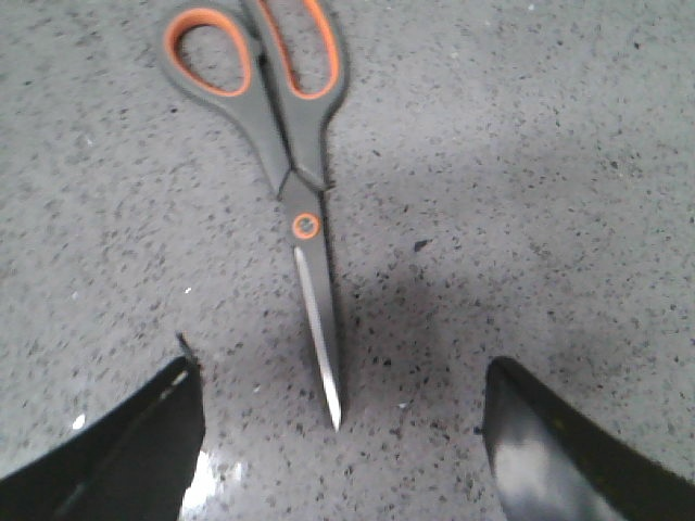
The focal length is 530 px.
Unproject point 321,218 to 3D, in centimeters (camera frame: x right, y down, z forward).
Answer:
(-1.2, -1.3, 22.3)

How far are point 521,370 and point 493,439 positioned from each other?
0.59 inches

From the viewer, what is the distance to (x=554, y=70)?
26.1cm

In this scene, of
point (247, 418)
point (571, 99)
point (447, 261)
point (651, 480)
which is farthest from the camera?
point (571, 99)

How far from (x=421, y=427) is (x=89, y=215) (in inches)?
6.31

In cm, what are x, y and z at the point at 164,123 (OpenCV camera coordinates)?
(-8.0, -5.4, 22.9)

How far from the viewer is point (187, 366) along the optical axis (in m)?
0.096

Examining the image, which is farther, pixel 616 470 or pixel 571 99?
pixel 571 99

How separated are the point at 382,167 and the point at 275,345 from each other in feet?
0.299

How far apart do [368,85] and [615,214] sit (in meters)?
0.130

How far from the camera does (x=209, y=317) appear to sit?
21.6 centimetres

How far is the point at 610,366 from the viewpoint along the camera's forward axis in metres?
0.235

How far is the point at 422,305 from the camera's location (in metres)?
0.229

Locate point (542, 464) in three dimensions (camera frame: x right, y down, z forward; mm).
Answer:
(29, 32, 80)

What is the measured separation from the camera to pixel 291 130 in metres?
0.227

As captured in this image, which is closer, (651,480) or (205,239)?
(651,480)

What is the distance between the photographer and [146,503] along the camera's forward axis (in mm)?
81

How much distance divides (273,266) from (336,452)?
3.11 inches

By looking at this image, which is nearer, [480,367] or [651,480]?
[651,480]

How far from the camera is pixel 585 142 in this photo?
0.255 m

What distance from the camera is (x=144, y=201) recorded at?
0.221 metres

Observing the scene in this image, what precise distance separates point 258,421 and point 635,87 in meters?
0.238

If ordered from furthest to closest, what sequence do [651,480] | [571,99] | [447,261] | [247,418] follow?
1. [571,99]
2. [447,261]
3. [247,418]
4. [651,480]
